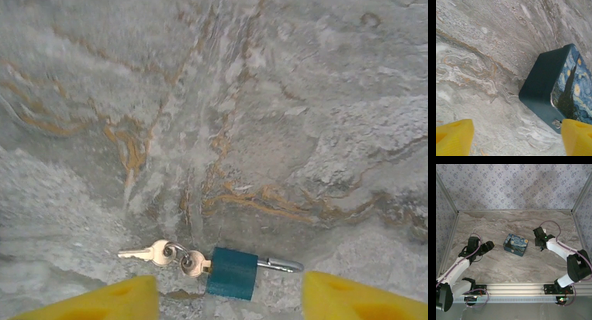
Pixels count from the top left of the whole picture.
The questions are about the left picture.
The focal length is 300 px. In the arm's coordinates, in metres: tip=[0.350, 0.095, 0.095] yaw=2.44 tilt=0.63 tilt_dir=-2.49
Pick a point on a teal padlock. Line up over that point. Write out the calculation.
Teal padlock: pixel (231, 273)
Where the gripper would land: (210, 260)
Gap right in the image ≈ 0.011 m
Gap up in the image ≈ -0.007 m
Image right, in the arm's axes = (cos(yaw), sin(yaw)) = (cos(2.44), sin(2.44)) = (-0.764, 0.645)
Image up, in the arm's axes = (-sin(yaw), cos(yaw)) = (-0.645, -0.764)
Move = gap right · image right + gap up · image up = 0.011 · (-0.764, 0.645) + (-0.007) · (-0.645, -0.764) = (-0.004, 0.012) m
Target = tip + move = (0.350, 0.095) + (-0.004, 0.012) = (0.346, 0.107) m
Distance to move = √((-0.004)² + 0.012²) = 0.013 m
Lined up already (within 0.02 m)? 0.013 < 0.02, so yes
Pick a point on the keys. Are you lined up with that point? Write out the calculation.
Keys: pixel (154, 253)
Where the gripper would land: (210, 260)
Gap right in the image ≈ -0.029 m
Gap up in the image ≈ 0.004 m
Image right, in the arm's axes = (cos(yaw), sin(yaw)) = (cos(2.44), sin(2.44)) = (-0.764, 0.645)
Image up, in the arm's axes = (-sin(yaw), cos(yaw)) = (-0.645, -0.764)
Move = gap right · image right + gap up · image up = -0.029 · (-0.764, 0.645) + 0.004 · (-0.645, -0.764) = (0.020, -0.022) m
Target = tip + move = (0.350, 0.095) + (0.020, -0.022) = (0.370, 0.073) m
Distance to move = √(0.020² + (-0.022)²) = 0.030 m
Lined up (within 0.02 m)? 0.030 ≥ 0.02, so no
